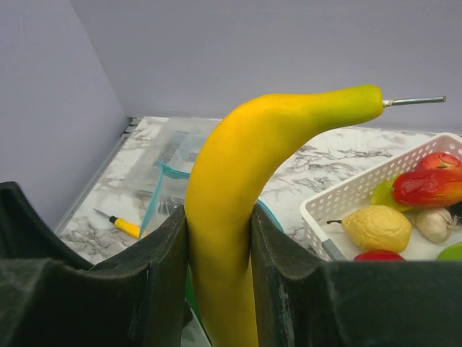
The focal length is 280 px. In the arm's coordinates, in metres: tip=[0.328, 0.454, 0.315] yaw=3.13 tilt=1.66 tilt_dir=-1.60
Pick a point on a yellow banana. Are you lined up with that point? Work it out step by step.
Yellow banana: at (249, 188)
Spot straight below the gripper: (221, 212)
Offset right in the image ≈ 0.017 m
Offset up in the image ≈ -0.015 m, after correcting for the viewing angle (in raw pixels, the point is above the landing spot)
Image right, in the arm's axes = (cos(yaw), sin(yaw)) = (cos(3.13), sin(3.13)) = (-1.000, 0.012)
Image up, in the arm's axes = (-sin(yaw), cos(yaw)) = (-0.012, -1.000)
Move = offset right · image right + offset up · image up = 0.017 · (-1.000, 0.012) + (-0.015) · (-0.012, -1.000) = (-0.017, 0.015) m
New position = tip + move = (0.328, 0.454) + (-0.017, 0.015) = (0.311, 0.469) m
Length of the move = √((-0.017)² + 0.015²) = 0.023 m
Lined up (within 0.02 m)? 0.023 ≥ 0.02, so no
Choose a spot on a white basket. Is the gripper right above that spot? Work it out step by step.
White basket: at (339, 199)
Spot straight below the gripper: (221, 212)
Offset right in the image ≈ 0.137 m
Offset up in the image ≈ 0.188 m
Image right, in the arm's axes = (cos(yaw), sin(yaw)) = (cos(3.13), sin(3.13)) = (-1.000, 0.012)
Image up, in the arm's axes = (-sin(yaw), cos(yaw)) = (-0.012, -1.000)
Move = offset right · image right + offset up · image up = 0.137 · (-1.000, 0.012) + 0.188 · (-0.012, -1.000) = (-0.139, -0.186) m
New position = tip + move = (0.328, 0.454) + (-0.139, -0.186) = (0.189, 0.268) m
Length of the move = √((-0.139)² + (-0.186)²) = 0.232 m
Lined up (within 0.02 m)? 0.232 ≥ 0.02, so no
